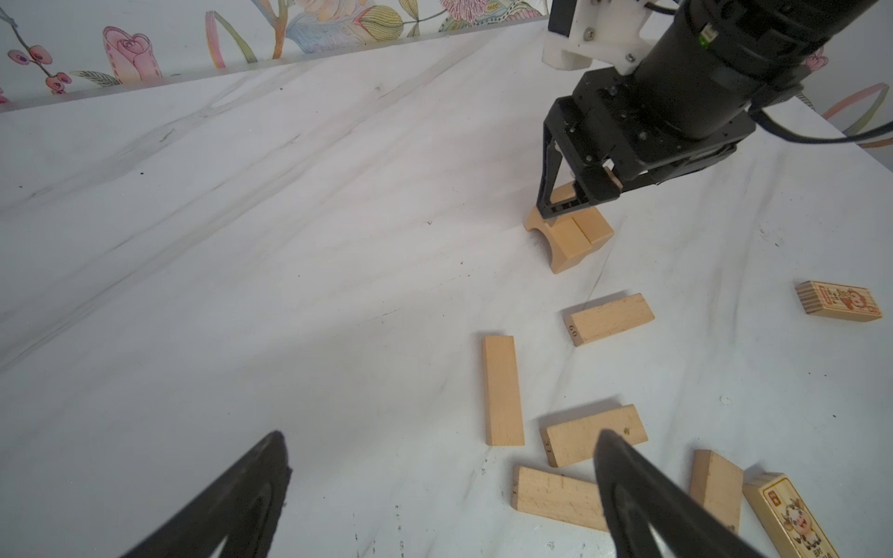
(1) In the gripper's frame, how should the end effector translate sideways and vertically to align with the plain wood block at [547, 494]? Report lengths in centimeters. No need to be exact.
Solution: right by 7 centimeters, down by 13 centimeters
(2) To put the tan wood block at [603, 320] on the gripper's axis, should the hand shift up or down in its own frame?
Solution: down
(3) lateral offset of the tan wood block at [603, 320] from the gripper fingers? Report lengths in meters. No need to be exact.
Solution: right by 0.14 meters
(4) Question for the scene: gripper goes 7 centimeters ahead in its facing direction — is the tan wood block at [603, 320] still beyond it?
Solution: yes
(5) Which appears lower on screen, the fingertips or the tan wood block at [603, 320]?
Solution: the fingertips
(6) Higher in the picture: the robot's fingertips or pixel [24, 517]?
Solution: the robot's fingertips
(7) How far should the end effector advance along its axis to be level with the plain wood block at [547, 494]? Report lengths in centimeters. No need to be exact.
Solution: about 6 centimeters
